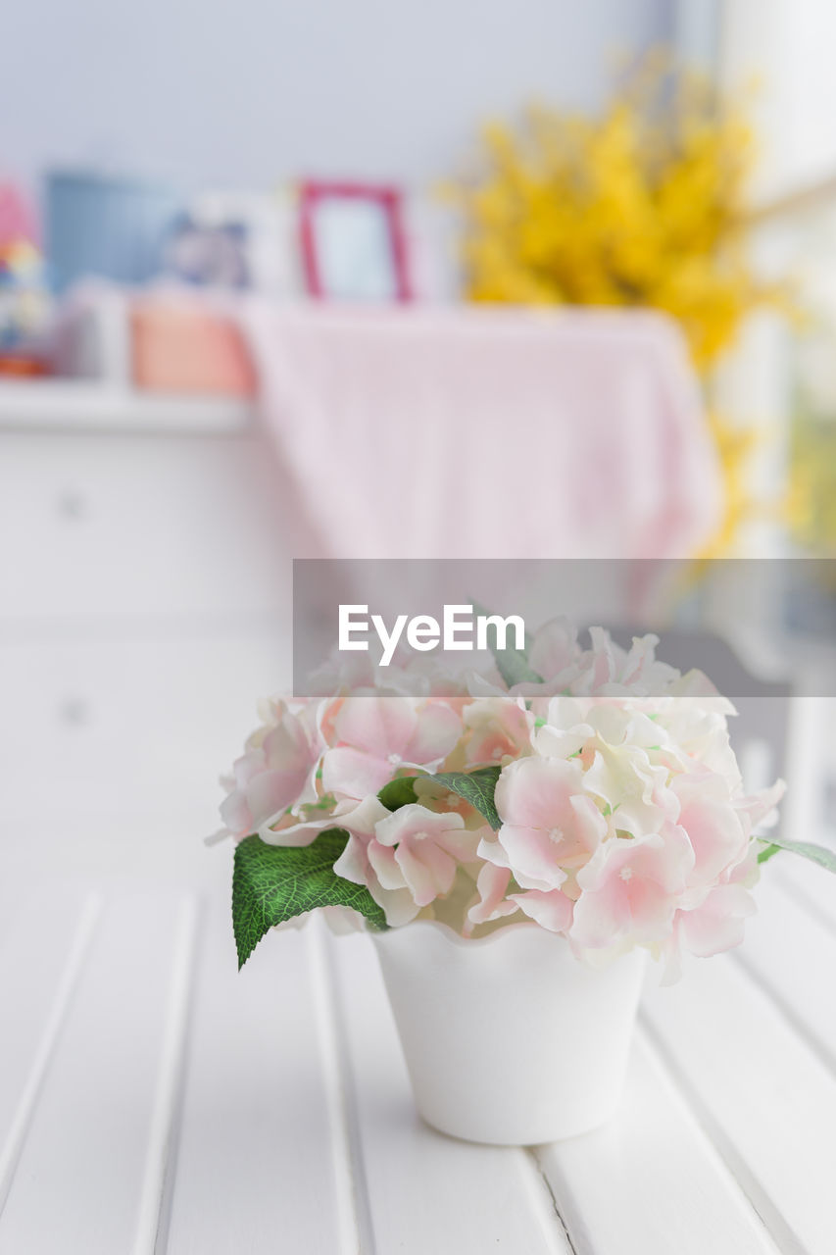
Measure the straight-line distance from the yellow flower near (628, 219) to the white vase near (509, 1030). In millimetres, please. Tell me briefly.
Estimated: 1815 millimeters.
Which is closer: the surface at (338, 1028), the surface at (386, 515)? Tell me briefly.
That's the surface at (338, 1028).
distance camera the yellow flower near (628, 219)
In millimetres, please. Tell me briefly.
It's about 2521 millimeters away.
If I'm looking through this camera, how far away is the white vase near (509, 1030)? In millimetres, please. Tell me briefly.
Roughly 892 millimeters.
From the camera, how far is the green leaf near (290, 886)? In millimetres, please. Tell me briefly.
About 865 millimeters.
The surface at (639, 300) or the surface at (736, 1057), which one's closer? Tell me briefly.
The nearer one is the surface at (736, 1057).
